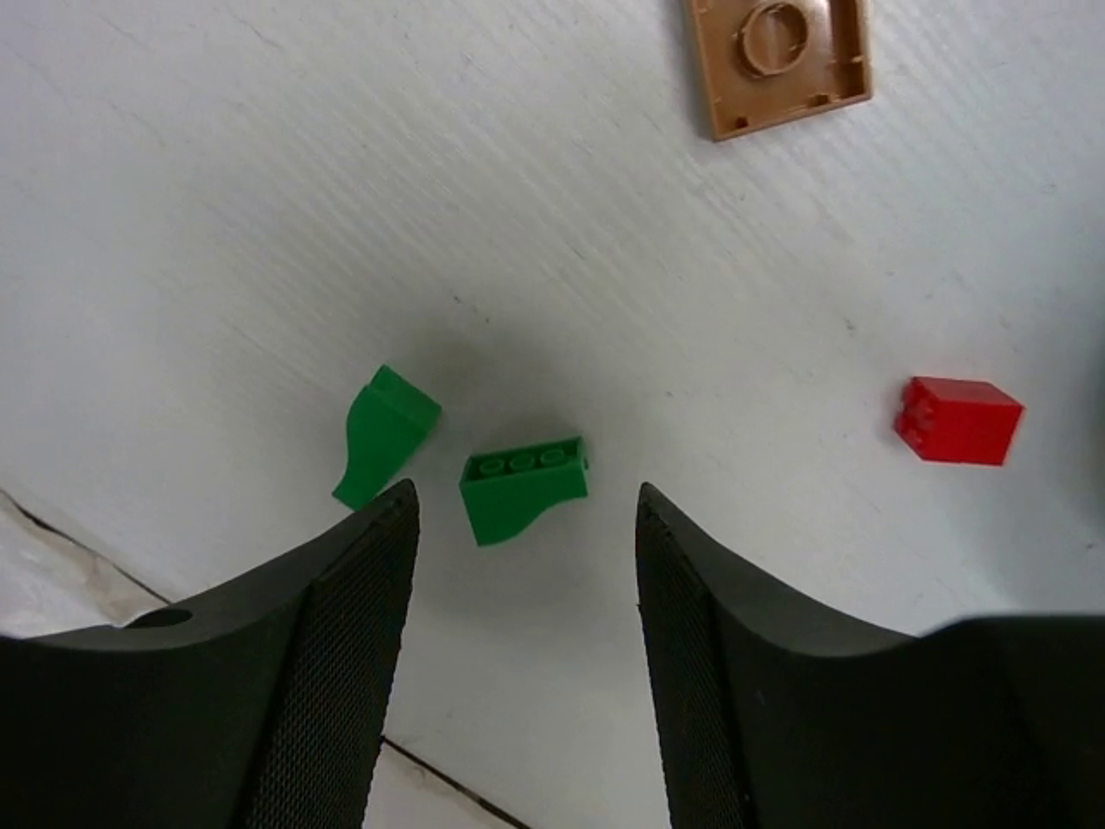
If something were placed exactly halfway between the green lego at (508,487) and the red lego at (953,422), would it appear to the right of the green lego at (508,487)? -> yes
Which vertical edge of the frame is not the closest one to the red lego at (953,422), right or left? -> left
